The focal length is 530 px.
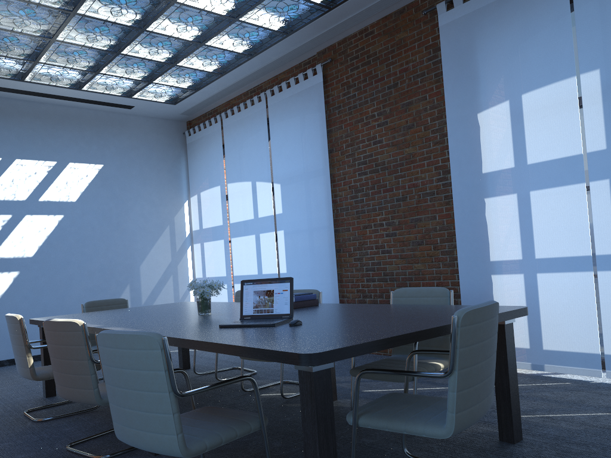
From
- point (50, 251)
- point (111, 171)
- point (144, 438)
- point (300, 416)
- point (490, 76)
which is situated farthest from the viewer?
point (111, 171)

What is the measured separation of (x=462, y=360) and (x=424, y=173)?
12.6ft

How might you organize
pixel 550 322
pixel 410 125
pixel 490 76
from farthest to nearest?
pixel 410 125 > pixel 490 76 > pixel 550 322

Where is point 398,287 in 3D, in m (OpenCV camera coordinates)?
(1.09, 0.44, 6.19)

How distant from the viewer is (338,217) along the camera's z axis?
6.91 metres

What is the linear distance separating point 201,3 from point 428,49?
248 centimetres

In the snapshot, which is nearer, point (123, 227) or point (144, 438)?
point (144, 438)

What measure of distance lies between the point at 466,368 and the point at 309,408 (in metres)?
0.72

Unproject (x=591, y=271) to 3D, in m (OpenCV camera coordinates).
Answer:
(2.42, 0.18, 4.49)

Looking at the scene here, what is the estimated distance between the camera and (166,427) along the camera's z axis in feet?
7.60

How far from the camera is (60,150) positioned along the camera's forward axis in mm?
8434

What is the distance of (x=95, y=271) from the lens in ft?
28.4

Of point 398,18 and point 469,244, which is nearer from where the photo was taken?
point 469,244

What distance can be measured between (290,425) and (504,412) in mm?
1497

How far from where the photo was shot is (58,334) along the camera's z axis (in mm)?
3490

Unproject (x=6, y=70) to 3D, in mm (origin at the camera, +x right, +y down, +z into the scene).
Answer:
(-3945, -2379, 6984)

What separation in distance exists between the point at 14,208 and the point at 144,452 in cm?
589

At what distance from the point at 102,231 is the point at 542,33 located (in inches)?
276

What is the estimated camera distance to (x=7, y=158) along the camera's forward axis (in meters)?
7.93

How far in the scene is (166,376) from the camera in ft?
7.47

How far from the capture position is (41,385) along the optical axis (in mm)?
6070

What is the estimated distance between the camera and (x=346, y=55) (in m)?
6.68

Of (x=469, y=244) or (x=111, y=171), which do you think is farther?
(x=111, y=171)
